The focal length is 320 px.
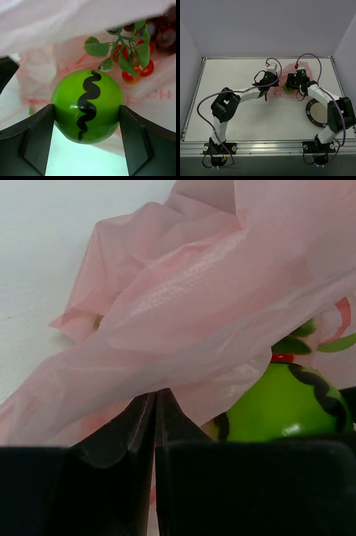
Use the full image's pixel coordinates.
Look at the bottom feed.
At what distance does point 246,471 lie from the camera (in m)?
0.03

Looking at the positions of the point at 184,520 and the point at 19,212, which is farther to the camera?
the point at 19,212

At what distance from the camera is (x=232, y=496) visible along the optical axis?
0.03m

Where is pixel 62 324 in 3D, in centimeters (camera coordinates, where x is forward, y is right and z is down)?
(22.3, -8.2, -2.4)

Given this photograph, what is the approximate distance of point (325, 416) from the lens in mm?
169

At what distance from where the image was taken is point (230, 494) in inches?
1.22

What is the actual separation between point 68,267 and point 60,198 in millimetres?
66

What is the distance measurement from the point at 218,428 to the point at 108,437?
0.349ft

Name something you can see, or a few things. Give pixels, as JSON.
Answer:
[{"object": "plastic bag", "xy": [238, 278]}]

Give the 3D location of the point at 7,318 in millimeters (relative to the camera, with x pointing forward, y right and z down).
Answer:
(222, -121, -28)

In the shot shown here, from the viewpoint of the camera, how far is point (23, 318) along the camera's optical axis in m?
0.23

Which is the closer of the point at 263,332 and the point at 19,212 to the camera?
the point at 263,332

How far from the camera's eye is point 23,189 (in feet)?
0.83

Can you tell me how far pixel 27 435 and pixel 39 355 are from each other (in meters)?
0.07

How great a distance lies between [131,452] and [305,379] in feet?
0.45

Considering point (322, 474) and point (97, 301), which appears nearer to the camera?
point (322, 474)

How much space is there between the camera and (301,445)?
35 mm

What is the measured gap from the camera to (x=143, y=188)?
0.970 ft
